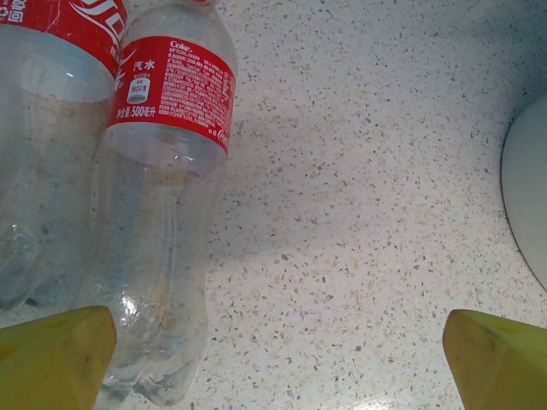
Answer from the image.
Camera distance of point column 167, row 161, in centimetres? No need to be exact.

15 cm

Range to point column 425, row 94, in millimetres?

272 mm

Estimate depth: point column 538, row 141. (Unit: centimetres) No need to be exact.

26 cm

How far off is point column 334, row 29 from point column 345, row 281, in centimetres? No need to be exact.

19 cm

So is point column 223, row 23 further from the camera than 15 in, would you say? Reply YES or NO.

NO

